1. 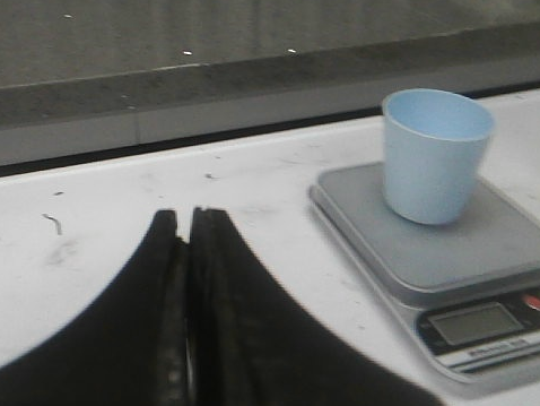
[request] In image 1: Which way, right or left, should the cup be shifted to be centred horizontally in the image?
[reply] left
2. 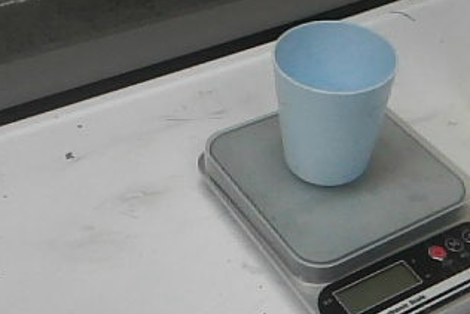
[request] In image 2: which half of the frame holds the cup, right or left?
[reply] right
